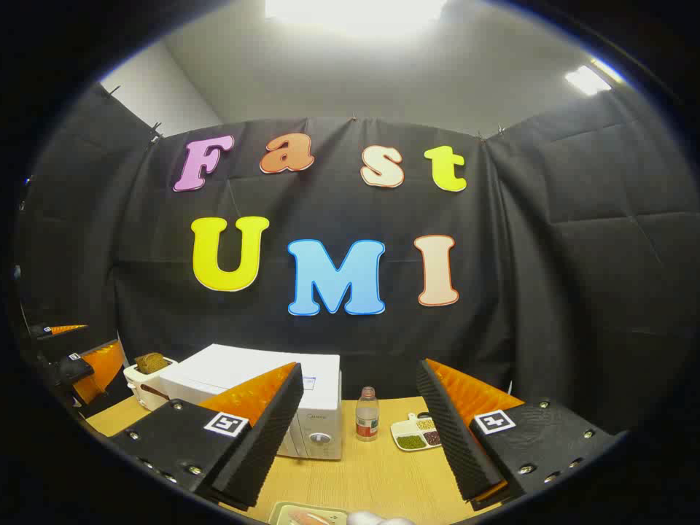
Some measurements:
Prompt: Which sits in front relative to the camera, the microwave at x=240, y=376 or the spot at x=535, y=271?
Response: the microwave at x=240, y=376

Prompt: how far is the microwave at x=240, y=376 from the small bottle at x=366, y=413 in real life
In m, please.
Response: 0.30 meters

Prompt: If I'm looking through this camera, how far away is the spot at x=405, y=364? In m, please.
Response: 0.76 meters

Prompt: What's the distance to the small bottle at x=366, y=413 from the camera position? In m, please.
Response: 0.44 meters

